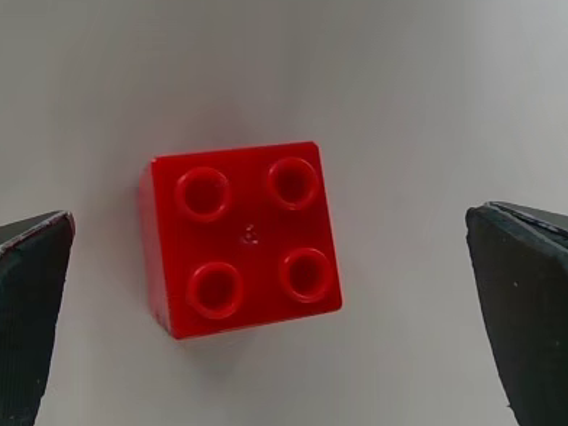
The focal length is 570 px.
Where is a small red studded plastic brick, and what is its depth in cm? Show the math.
Pixel: (241, 241)
Endpoints: (227, 150), (249, 327)
Span in pixels = sqrt((249 - 227)^2 + (327 - 150)^2) = 178 px
Actual span: about 3.2 cm
Depth = focal length * actual span / span in pixels = 570 * 3.2 / 178 = 10.2 cm
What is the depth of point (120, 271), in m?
0.117
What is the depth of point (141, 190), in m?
0.117
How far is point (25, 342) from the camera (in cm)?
7.6
